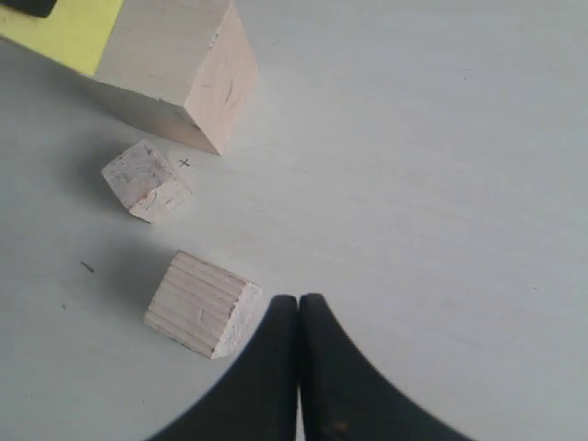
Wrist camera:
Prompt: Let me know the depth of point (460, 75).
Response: ~34.3cm

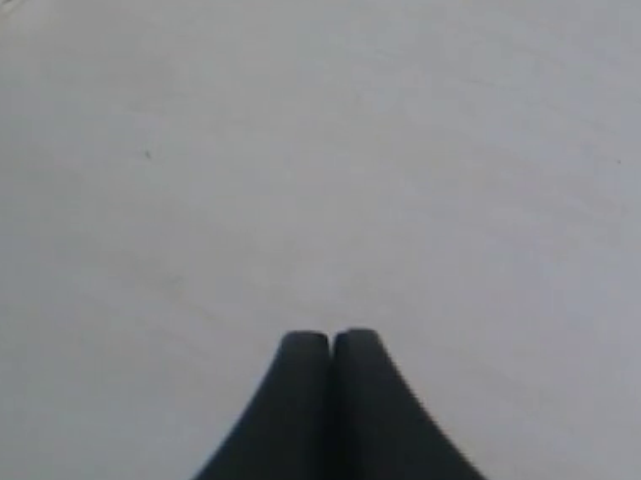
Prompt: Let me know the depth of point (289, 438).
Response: ~8.9cm

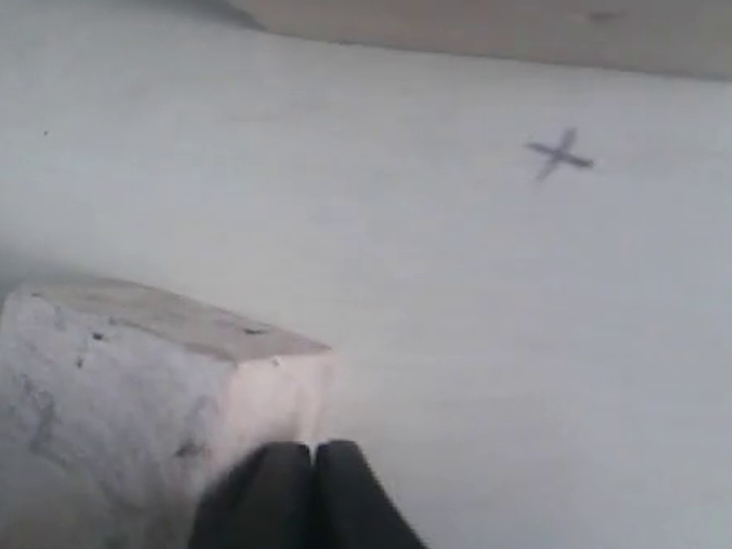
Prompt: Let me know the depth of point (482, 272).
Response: ~13.5cm

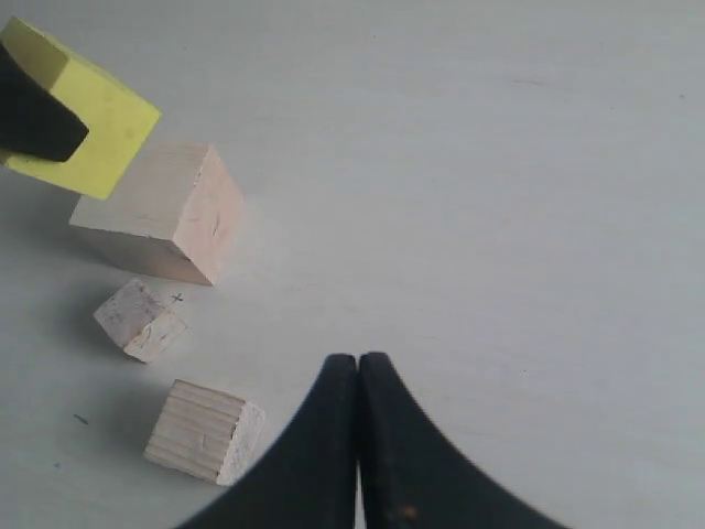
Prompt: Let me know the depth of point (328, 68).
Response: ~51.2cm

